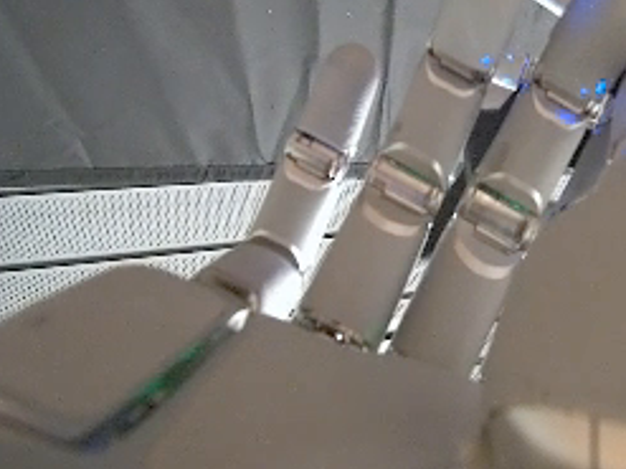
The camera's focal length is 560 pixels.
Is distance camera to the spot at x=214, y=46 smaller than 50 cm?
no

